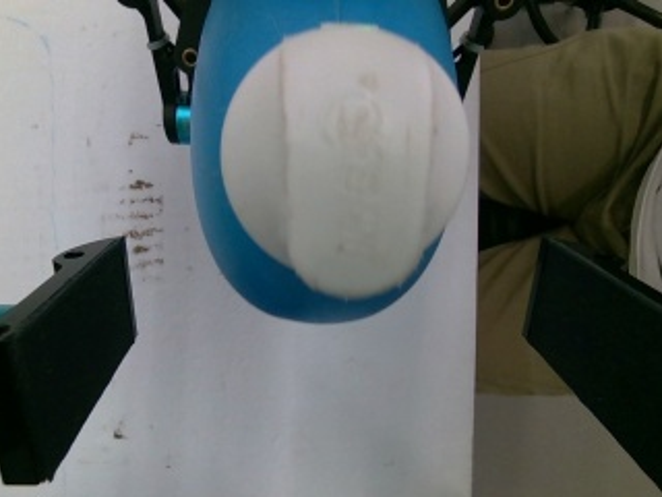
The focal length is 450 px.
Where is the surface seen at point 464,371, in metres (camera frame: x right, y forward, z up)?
(0.094, 0.330, -0.088)

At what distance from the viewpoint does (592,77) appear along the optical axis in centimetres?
44.4

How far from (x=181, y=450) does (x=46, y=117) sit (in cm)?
25.4

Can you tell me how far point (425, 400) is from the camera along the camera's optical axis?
12.92 inches

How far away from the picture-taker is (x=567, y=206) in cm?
49.7

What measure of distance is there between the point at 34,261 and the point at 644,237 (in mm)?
506

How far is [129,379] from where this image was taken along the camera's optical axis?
30.5 centimetres

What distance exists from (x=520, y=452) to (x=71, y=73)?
100.1 centimetres

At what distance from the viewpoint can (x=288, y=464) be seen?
0.319 meters

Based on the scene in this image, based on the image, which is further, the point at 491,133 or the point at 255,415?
the point at 491,133

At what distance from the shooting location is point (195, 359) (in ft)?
1.015

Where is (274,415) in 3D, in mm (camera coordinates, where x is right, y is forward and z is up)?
(-41, 317, -119)

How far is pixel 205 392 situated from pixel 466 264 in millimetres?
206

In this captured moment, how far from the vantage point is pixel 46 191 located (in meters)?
0.295

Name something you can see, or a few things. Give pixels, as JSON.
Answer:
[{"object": "cap", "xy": [346, 156]}]

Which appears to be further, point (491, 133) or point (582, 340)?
point (491, 133)

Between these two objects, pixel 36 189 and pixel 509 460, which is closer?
pixel 36 189

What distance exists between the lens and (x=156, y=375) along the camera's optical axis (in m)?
0.307
